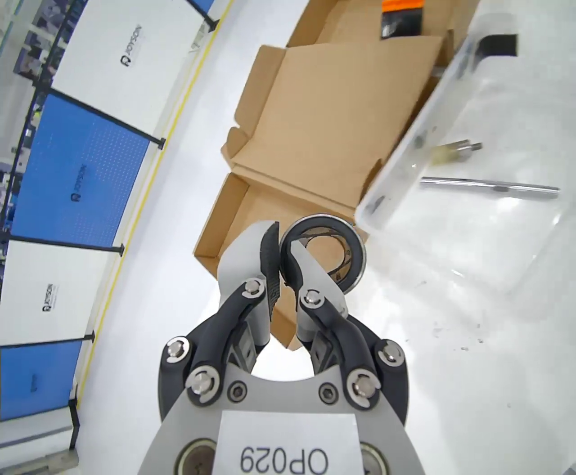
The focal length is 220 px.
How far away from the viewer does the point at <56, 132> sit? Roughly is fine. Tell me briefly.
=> It's about 1.7 metres away.
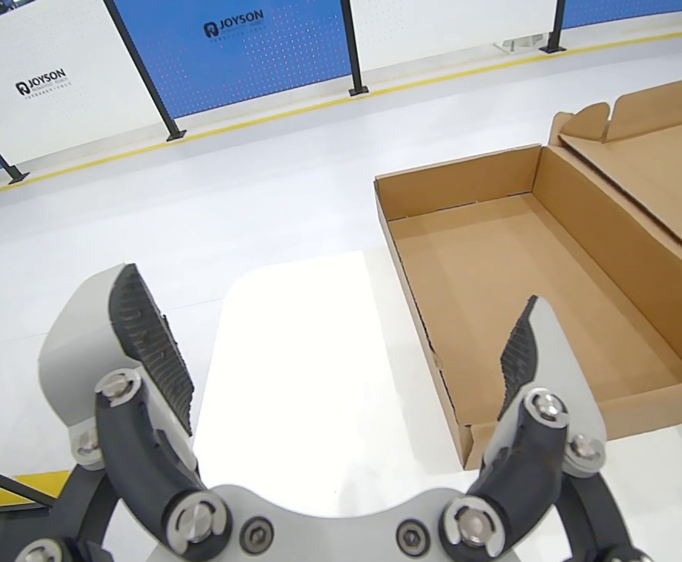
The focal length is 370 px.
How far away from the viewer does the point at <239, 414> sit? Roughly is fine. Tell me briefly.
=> It's about 0.3 metres away.
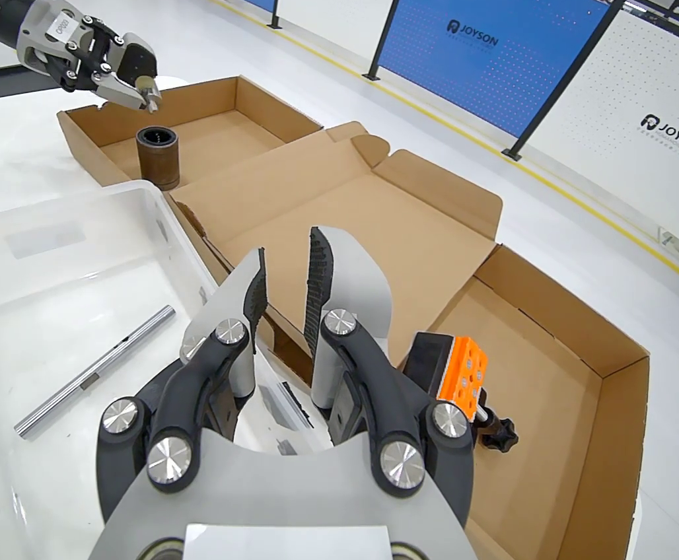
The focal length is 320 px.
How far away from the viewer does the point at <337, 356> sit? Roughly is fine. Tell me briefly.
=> It's about 0.1 metres away.
